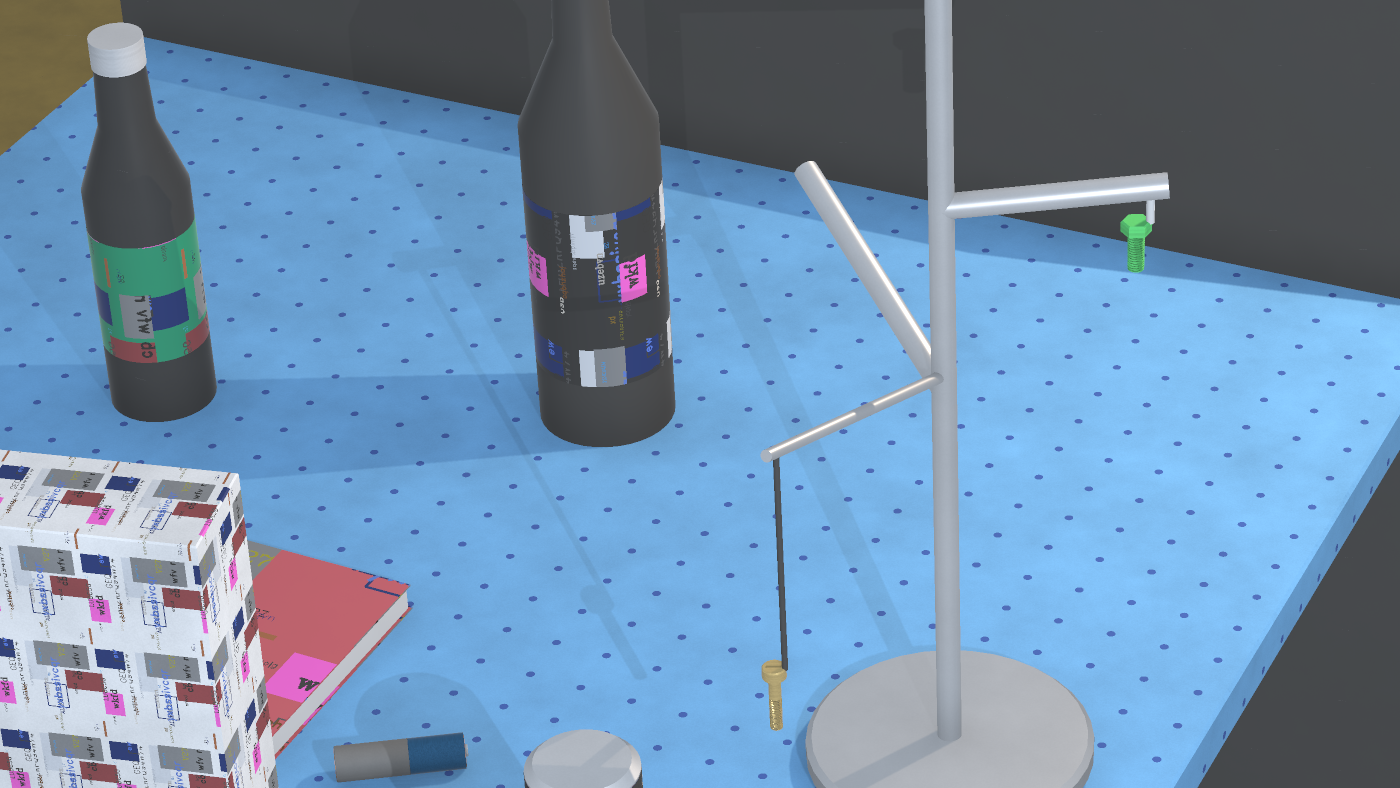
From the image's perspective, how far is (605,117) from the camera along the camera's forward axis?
2.256 metres

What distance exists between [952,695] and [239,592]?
397mm

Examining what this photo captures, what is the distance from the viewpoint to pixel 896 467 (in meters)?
2.333

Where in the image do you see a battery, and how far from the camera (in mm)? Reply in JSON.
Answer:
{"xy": [400, 757], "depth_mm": 2118}

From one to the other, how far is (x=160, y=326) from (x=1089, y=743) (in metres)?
0.595

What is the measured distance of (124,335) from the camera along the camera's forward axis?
2.374 metres

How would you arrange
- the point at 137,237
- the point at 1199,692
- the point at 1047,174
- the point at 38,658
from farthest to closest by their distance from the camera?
the point at 1047,174, the point at 137,237, the point at 1199,692, the point at 38,658

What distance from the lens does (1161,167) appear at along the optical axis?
247.6 centimetres

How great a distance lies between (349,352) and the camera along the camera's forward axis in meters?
2.454

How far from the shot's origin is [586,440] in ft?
7.747

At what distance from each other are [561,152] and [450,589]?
23.9 cm

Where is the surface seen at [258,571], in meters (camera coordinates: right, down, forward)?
(-0.233, 0.094, 2.253)

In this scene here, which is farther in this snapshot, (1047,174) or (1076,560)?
(1047,174)

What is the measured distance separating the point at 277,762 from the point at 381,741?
0.189 feet

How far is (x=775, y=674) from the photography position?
1.928 meters

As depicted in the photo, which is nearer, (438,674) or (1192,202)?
(438,674)

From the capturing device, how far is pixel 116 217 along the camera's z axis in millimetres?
2329

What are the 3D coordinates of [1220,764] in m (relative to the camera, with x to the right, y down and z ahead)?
(0.329, 0.234, 2.696)

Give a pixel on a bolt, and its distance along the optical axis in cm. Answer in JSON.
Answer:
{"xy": [774, 679], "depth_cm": 192.9}
